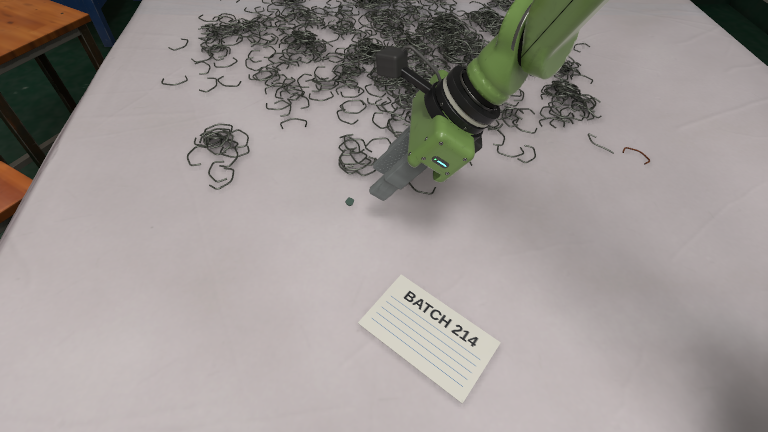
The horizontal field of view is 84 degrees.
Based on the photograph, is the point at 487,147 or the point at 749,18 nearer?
the point at 487,147

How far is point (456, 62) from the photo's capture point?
0.763 m

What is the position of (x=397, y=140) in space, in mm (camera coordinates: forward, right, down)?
(489, 16, -87)

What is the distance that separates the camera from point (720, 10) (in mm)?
2773

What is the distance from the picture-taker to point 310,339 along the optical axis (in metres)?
0.429

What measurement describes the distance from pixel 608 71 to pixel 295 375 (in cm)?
75.2

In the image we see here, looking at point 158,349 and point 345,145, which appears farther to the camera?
point 345,145

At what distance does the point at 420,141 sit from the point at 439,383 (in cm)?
23.1

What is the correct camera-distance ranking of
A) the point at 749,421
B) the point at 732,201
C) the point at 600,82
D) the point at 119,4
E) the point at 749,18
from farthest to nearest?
1. the point at 749,18
2. the point at 119,4
3. the point at 600,82
4. the point at 732,201
5. the point at 749,421

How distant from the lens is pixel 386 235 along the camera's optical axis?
517 mm

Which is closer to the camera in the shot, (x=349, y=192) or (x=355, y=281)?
(x=355, y=281)

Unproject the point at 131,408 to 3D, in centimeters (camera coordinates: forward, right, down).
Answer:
(38.0, -22.5, 17.2)

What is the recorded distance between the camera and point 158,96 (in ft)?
2.182

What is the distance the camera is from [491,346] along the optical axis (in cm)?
43.2

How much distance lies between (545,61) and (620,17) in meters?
0.766

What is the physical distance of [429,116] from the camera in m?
0.413

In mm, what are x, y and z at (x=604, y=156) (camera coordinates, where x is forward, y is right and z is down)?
(632, 327, -88)

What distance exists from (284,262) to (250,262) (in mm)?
38

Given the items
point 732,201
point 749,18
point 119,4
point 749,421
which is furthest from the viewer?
point 749,18

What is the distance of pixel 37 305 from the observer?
0.436 meters

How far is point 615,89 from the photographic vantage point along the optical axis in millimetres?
747

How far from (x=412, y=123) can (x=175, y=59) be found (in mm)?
515

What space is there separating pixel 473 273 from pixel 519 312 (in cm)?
6.5
